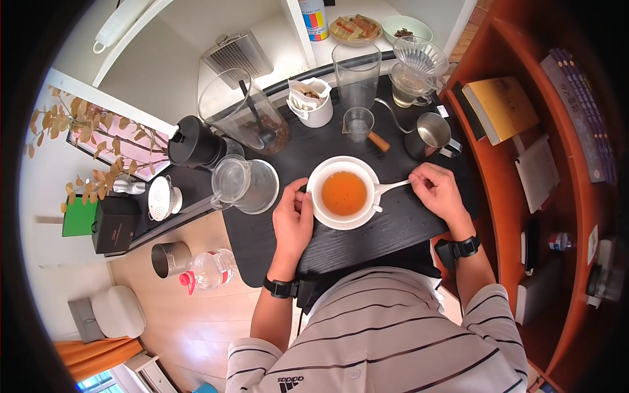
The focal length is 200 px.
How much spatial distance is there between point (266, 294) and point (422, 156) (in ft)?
1.39

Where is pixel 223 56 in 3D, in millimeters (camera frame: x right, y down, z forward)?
(-224, -320, 308)

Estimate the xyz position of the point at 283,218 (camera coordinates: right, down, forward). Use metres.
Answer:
(-0.076, 0.027, 0.347)

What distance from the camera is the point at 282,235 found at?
1.166ft

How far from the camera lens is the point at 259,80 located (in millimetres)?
425

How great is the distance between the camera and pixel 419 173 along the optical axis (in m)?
0.35

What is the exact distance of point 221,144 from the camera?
1.161 feet

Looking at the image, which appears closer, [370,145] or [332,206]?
[332,206]

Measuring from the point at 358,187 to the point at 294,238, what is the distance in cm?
14.9

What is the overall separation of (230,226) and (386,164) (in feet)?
1.26

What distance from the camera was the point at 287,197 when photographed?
0.36 meters

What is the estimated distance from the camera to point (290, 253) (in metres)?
0.35

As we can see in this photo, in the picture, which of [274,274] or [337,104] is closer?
[274,274]

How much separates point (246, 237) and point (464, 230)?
1.516ft

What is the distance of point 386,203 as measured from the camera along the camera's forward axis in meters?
0.40

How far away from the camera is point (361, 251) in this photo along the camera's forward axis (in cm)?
40.4

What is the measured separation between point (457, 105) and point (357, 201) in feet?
1.46

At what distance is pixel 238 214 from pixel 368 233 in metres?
0.29

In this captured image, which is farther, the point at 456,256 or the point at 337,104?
the point at 337,104

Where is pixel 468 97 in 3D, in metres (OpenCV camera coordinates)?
(0.380, -0.284, 0.383)

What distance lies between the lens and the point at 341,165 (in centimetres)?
34.1
